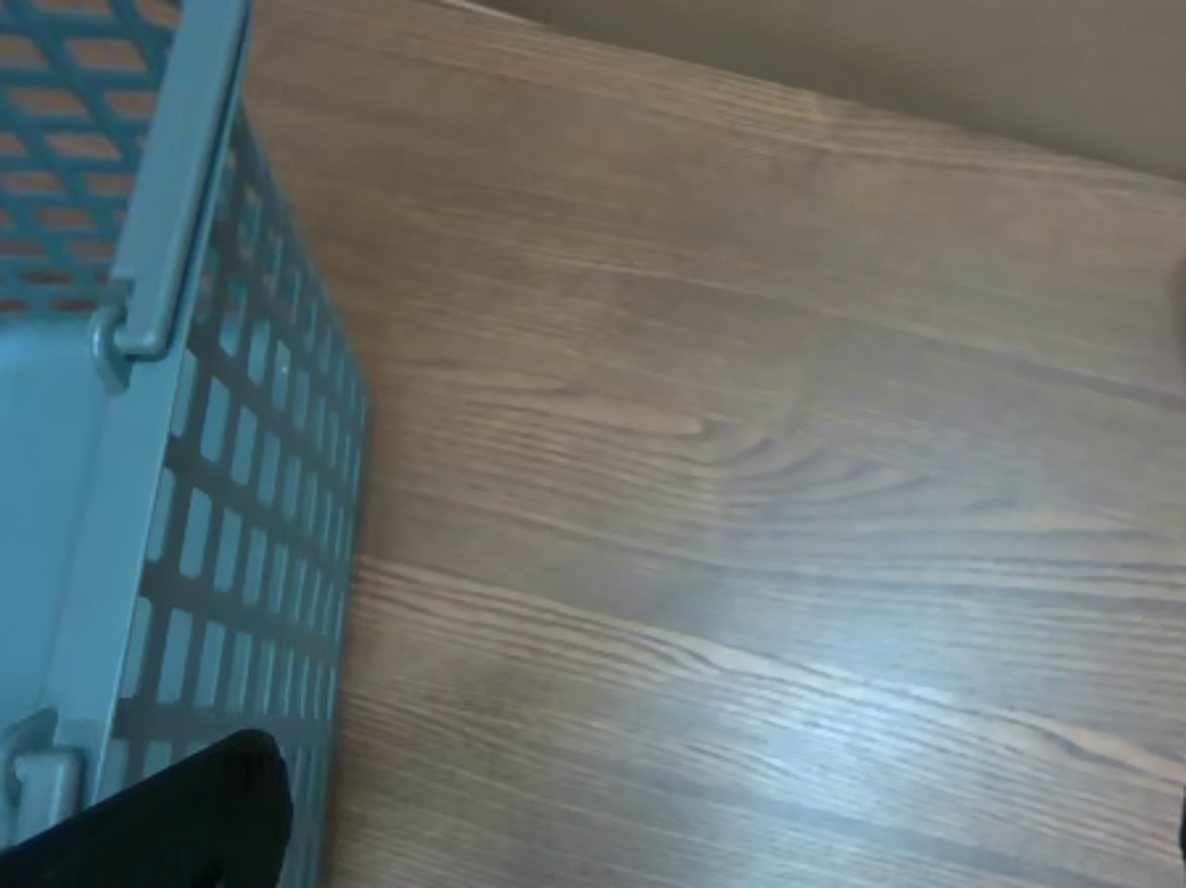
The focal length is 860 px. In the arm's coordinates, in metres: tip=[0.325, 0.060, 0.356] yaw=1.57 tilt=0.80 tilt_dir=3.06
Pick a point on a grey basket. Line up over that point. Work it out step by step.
Grey basket: at (122, 397)
Where the gripper would land: (657, 778)
Offset right in the image ≈ -0.139 m
Offset up in the image ≈ 0.086 m
Image right, in the arm's axes = (cos(yaw), sin(yaw)) = (cos(1.57), sin(1.57)) = (0.001, 1.000)
Image up, in the arm's axes = (-sin(yaw), cos(yaw)) = (-1.000, 0.001)
Move = offset right × image right + offset up × image up = -0.139 × (0.001, 1.000) + 0.086 × (-1.000, 0.001) = (-0.086, -0.139) m
Goal = tip + move = (0.325, 0.060) + (-0.086, -0.139) = (0.239, -0.079) m
Distance to move = √((-0.086)² + (-0.139)²) = 0.163 m
Lined up already (within 0.02 m)? 0.163 ≥ 0.02, so no
